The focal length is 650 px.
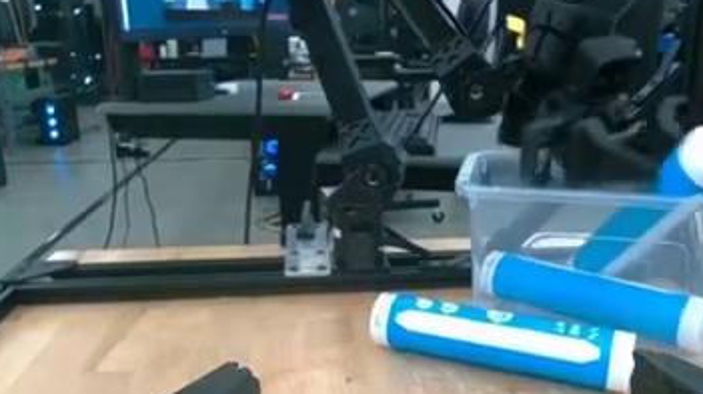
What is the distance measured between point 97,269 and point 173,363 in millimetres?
241

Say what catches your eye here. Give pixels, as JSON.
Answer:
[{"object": "clear bin", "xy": [613, 193]}]

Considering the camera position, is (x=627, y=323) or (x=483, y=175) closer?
(x=627, y=323)

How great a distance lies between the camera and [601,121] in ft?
1.854

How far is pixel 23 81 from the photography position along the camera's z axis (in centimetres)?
510.9

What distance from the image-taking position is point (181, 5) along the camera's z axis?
132.2cm

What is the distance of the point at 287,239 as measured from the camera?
74.6cm

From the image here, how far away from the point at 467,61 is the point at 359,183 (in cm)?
16.2

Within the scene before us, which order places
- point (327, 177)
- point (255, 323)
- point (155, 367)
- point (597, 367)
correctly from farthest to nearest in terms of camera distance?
point (327, 177) > point (255, 323) > point (155, 367) > point (597, 367)

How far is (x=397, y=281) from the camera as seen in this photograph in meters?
0.700

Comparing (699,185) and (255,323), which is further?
(255,323)

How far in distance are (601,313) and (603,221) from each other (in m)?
0.078

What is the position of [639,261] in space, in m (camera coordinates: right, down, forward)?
(0.247, 0.055, 0.542)

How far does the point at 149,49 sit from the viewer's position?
125.4 cm

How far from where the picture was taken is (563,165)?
567 millimetres

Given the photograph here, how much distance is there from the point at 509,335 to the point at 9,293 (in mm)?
490

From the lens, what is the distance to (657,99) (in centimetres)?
58.3

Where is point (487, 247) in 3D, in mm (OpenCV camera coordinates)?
(121, 45, 570)
